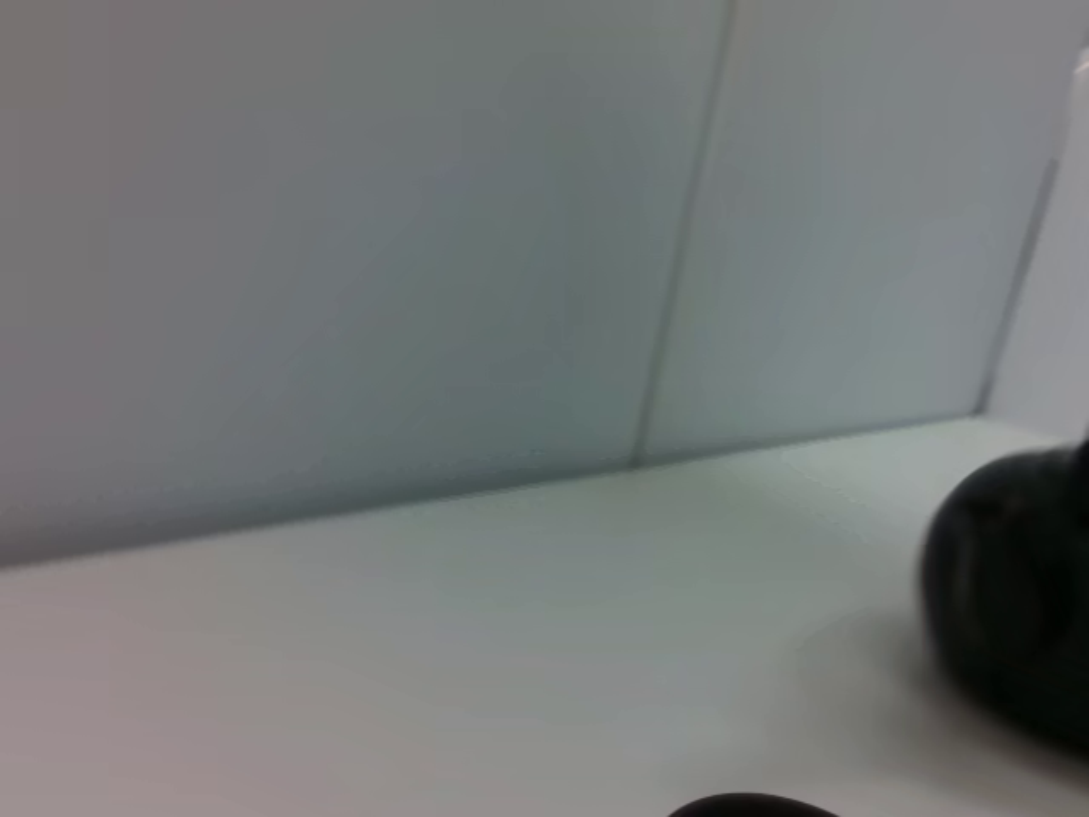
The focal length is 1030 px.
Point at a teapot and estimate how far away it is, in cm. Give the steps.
Pixel: (1011, 594)
Endpoints: (1003, 457), (1003, 717)
Span in pixels = 717 - 457 = 260 px
Actual span ≈ 9.2 cm
Depth = focal length * actual span / span in pixels = 1030 * 9.2 / 260 = 36.4 cm
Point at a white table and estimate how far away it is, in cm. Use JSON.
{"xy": [426, 664], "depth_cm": 34.7}
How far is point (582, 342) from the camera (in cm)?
52.4
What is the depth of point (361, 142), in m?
0.414
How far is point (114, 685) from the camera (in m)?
0.312
